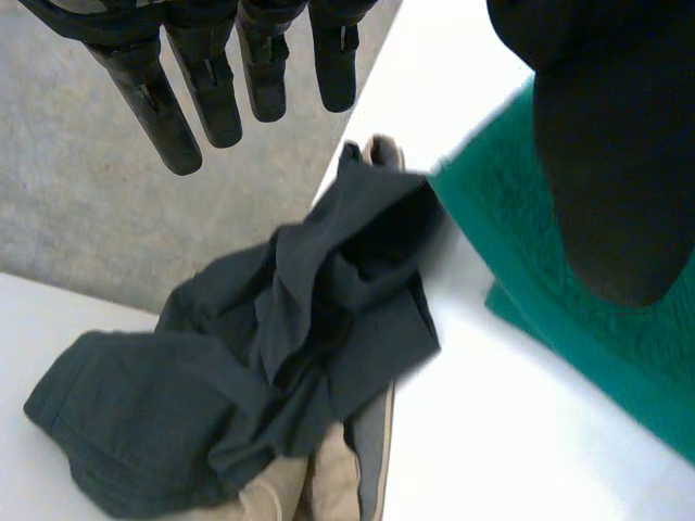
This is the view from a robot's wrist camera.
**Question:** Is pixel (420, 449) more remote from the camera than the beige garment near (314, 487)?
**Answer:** Nope

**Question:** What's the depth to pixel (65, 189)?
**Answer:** 54.0cm

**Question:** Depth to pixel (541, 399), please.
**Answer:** 18.0cm

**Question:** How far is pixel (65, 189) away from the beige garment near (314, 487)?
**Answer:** 48.8cm

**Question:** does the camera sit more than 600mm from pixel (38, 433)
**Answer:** Nope

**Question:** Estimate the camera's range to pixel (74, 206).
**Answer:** 55.0cm

